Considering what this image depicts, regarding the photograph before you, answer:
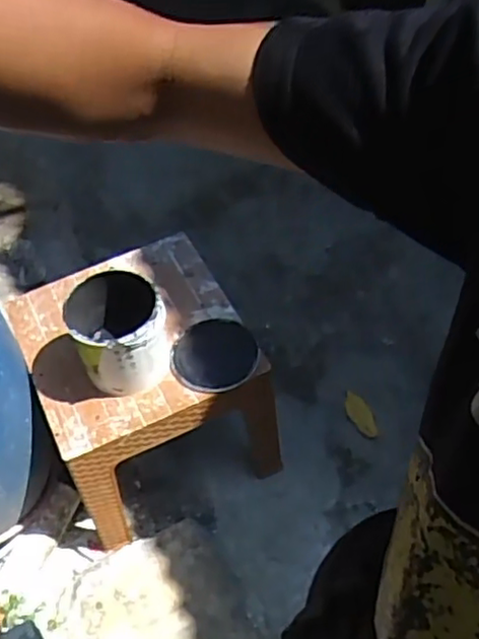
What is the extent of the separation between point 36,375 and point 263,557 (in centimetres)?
69.8

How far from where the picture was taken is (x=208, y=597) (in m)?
1.479

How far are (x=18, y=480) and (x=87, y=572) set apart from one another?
34.1 centimetres

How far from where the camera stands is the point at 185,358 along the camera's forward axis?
4.560 ft

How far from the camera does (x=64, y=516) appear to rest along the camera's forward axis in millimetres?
1589

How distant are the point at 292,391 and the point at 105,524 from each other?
26.76 inches

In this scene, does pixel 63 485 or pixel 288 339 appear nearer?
pixel 63 485

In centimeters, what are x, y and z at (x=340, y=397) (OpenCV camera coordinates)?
(29.4, 22.7, 191.8)

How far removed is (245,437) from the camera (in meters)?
1.809

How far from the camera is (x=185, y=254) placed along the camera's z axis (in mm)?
1617

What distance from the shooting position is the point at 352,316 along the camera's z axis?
2.060 meters

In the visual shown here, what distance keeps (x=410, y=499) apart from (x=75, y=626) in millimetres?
1312

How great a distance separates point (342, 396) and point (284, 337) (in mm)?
270

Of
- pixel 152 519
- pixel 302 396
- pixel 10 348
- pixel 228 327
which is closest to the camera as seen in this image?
pixel 10 348

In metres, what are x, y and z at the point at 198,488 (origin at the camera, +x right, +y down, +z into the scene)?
(-0.108, 0.446, 1.709)

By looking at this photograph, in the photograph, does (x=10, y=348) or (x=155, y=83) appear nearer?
(x=155, y=83)

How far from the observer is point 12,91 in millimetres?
308

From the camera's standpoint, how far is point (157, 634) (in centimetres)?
144.8

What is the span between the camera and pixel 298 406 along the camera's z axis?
1897mm

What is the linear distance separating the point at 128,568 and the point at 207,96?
1.391 meters

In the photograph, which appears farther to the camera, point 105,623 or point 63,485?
point 63,485

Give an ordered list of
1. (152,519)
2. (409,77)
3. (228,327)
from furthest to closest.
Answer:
(152,519), (228,327), (409,77)

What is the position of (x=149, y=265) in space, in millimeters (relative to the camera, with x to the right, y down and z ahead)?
(-219, -131, 1602)
